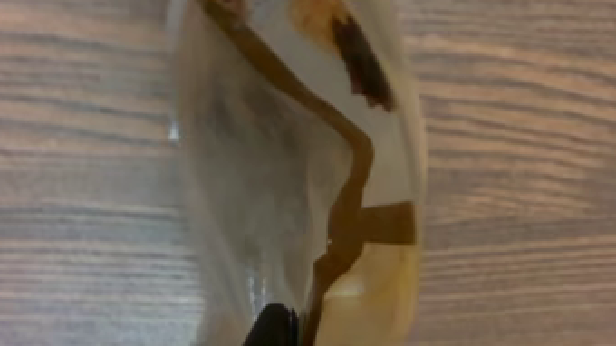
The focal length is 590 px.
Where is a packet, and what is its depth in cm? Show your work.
Pixel: (298, 107)
Opposite edges: (175, 114), (417, 103)
Span in the image = √((417 - 175)² + (114 - 103)²) = 242 px
Real span ≈ 9.1 cm
Depth = focal length · real span / span in the image = 590 · 9.1 / 242 = 22.2 cm
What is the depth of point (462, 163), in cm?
23.8
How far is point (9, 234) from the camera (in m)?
0.21
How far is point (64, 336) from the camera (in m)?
0.23
